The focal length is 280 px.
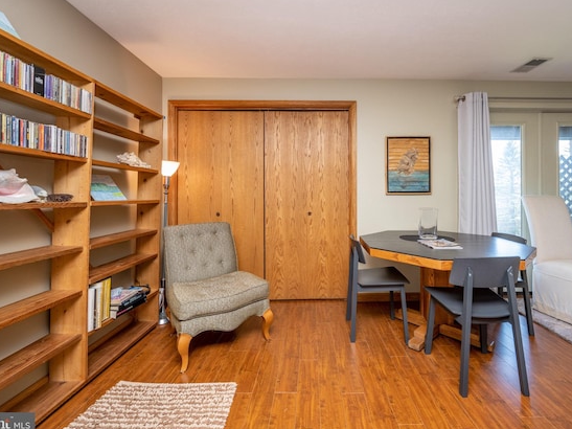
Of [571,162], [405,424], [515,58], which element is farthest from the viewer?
[571,162]

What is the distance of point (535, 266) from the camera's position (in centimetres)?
270

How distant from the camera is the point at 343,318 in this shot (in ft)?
8.83

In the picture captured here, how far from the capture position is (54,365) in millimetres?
1785

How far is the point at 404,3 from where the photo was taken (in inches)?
72.7

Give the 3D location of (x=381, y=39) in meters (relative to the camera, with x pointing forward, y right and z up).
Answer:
(2.28, 0.78, 1.43)

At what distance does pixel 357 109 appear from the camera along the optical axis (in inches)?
122

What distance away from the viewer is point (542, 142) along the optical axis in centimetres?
314

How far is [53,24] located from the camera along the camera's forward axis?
1.84m

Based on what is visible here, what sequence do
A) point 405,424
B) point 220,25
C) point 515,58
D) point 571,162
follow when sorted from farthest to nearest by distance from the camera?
point 571,162
point 515,58
point 220,25
point 405,424

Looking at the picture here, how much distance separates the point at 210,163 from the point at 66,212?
1600 millimetres

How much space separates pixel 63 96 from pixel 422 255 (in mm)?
2322

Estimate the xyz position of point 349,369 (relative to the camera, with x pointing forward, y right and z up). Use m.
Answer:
(1.86, 0.42, -1.02)

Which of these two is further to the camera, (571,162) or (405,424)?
(571,162)

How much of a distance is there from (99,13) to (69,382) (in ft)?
7.99

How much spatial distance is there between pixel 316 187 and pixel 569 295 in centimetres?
249

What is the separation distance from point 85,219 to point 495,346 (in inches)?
117

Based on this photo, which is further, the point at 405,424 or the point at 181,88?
the point at 181,88

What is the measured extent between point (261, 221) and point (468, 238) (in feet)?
6.71

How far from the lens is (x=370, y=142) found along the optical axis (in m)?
3.11

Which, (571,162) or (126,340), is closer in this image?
(126,340)

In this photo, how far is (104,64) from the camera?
2.27 metres

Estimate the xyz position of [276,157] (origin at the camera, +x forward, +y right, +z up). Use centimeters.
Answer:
(318, -10, 64)
